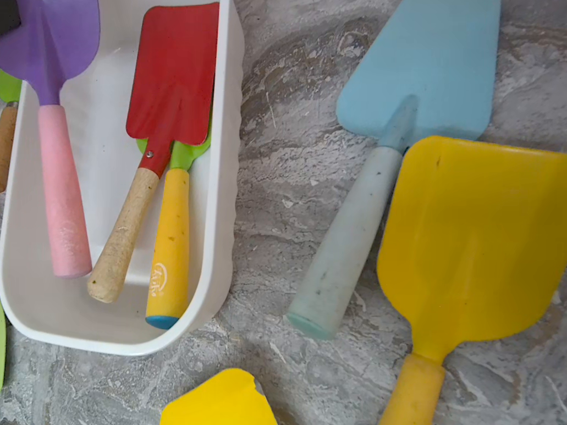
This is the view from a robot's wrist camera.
distance camera the spot at pixel 342,167
I need it in centimeters. Answer in JSON.
Answer:
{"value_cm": 24.7}
distance camera the spot at pixel 326,150
I need it in centimeters. Answer in JSON.
Answer:
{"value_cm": 25.2}
distance camera the spot at pixel 27,222
I need it in centimeters. Answer in JSON.
Answer:
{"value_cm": 23.4}
